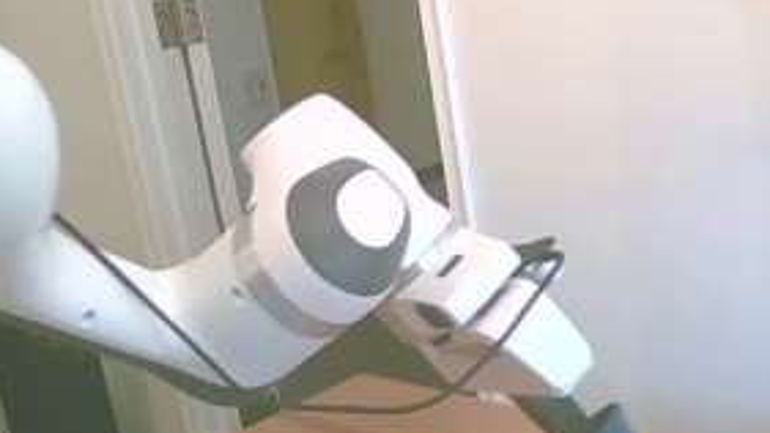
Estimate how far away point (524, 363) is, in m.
0.690
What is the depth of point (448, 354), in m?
0.815
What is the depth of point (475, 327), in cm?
69.4
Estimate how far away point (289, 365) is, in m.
0.682
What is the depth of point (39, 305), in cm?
58.6
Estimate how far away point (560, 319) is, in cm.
70.0
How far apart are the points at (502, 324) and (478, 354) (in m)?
0.078
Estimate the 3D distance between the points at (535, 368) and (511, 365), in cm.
3.9
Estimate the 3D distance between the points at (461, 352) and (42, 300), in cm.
30.3
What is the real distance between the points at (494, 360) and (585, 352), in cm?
7.2
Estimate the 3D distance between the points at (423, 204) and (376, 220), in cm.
8.5
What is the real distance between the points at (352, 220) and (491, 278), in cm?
10.4
